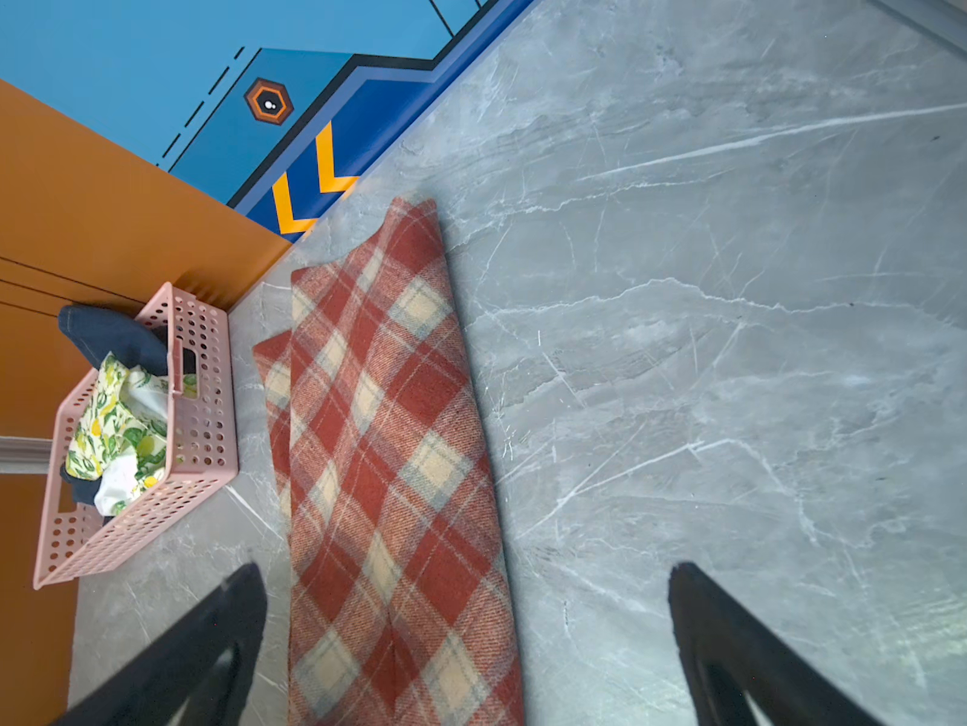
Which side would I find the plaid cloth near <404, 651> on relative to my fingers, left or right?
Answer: left
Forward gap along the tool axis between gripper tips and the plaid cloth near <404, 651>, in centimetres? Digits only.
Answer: 11.5
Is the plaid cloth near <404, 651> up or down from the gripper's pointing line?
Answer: down
